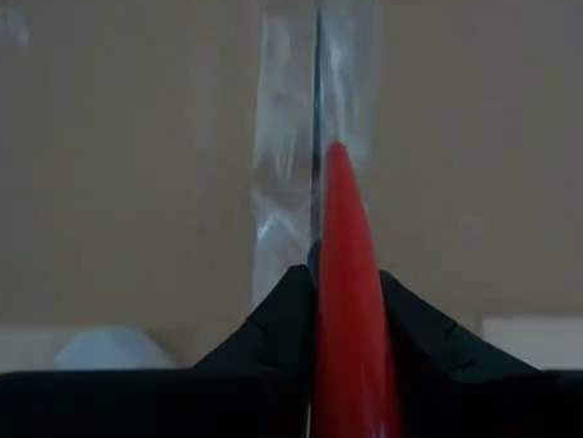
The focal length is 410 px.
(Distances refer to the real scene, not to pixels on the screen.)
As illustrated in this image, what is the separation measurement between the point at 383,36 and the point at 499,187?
17.0cm

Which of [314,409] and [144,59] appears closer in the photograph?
[314,409]

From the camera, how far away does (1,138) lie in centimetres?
35.5

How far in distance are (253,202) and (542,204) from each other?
0.825ft

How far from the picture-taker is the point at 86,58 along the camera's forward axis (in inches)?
14.39

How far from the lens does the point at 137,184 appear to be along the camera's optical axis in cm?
35.0

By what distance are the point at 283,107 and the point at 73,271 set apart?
0.222 metres

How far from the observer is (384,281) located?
0.317 ft

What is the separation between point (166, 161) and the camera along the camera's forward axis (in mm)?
353

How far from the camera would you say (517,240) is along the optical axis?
347mm

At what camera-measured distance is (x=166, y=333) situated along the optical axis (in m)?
0.334

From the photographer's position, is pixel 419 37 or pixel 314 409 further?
pixel 419 37

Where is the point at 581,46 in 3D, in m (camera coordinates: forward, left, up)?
(0.372, -0.270, 0.161)

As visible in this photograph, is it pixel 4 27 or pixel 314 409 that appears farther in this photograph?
pixel 4 27

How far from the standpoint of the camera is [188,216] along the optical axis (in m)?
0.347

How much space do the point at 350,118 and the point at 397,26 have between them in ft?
0.329

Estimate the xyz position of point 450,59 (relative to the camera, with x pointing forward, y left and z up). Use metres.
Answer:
(0.368, -0.145, 0.145)

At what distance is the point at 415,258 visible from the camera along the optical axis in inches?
13.51

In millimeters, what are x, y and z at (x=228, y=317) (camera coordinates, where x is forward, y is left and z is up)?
(336, 50, -79)

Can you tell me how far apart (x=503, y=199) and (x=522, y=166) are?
36mm

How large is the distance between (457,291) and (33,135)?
383 millimetres
